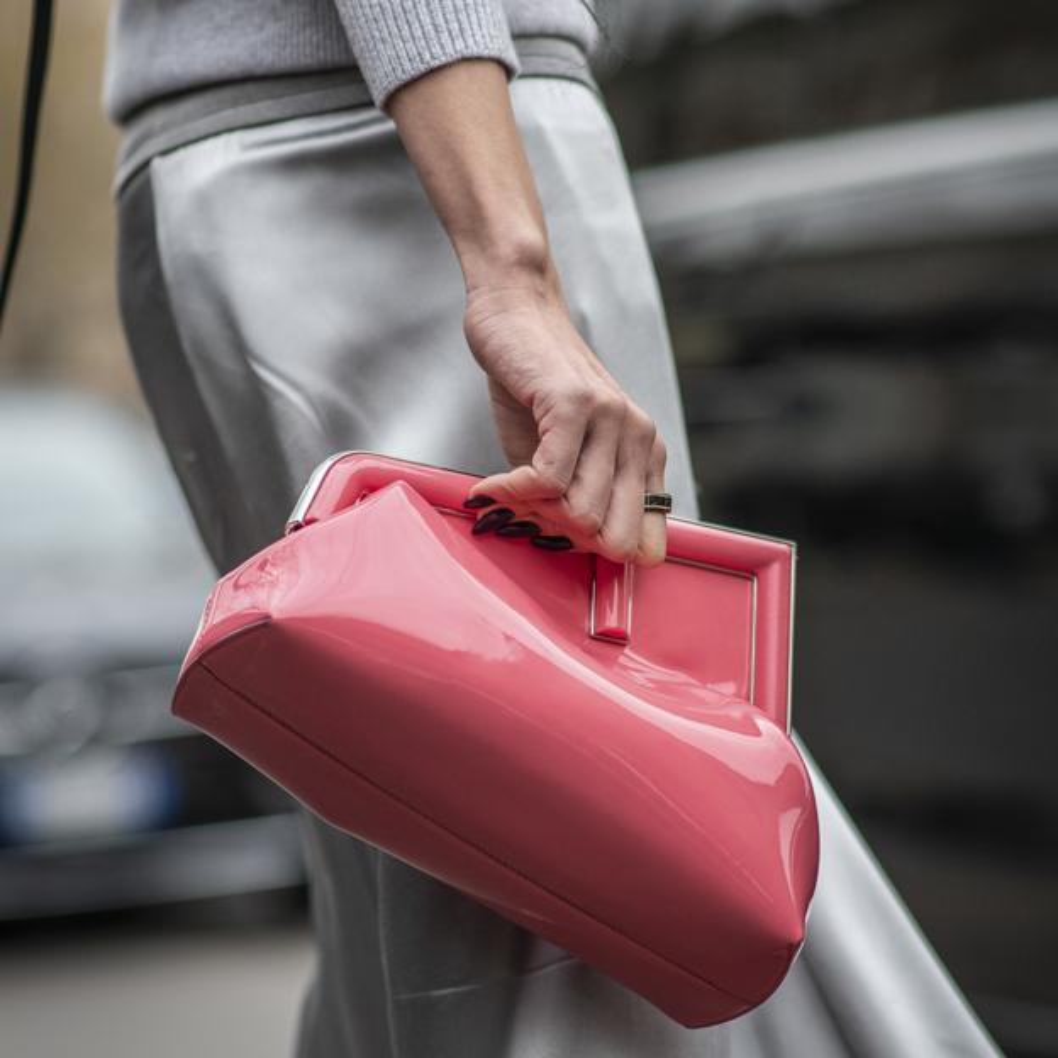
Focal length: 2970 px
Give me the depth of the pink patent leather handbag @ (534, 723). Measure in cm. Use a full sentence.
The pink patent leather handbag @ (534, 723) has a depth from the camera of 117.1 cm.

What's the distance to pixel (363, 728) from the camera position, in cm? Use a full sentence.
The depth of pixel (363, 728) is 116.6 cm.

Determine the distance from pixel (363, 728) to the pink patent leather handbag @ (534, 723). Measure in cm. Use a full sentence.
A straight line from pixel (363, 728) to the pink patent leather handbag @ (534, 723) would be 6.7 cm long.

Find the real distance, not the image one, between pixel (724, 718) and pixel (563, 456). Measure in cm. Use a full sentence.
From pixel (724, 718) to pixel (563, 456) it is 12.7 cm.

